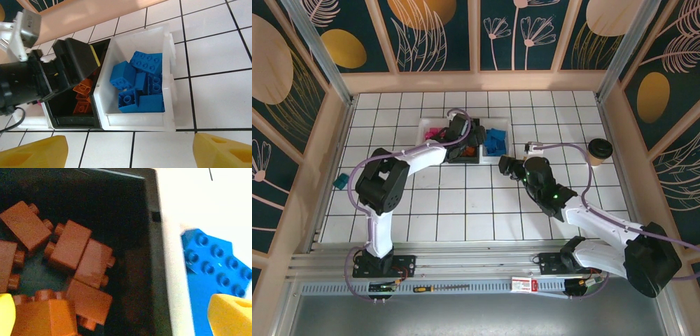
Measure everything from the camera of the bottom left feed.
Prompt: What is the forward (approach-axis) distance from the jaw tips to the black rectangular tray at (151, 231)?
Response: 1.6 inches

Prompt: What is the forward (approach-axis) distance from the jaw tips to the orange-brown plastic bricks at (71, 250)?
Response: 2.3 inches

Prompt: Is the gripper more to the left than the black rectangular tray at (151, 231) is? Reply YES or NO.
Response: YES

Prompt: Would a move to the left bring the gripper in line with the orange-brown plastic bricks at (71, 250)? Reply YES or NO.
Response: YES

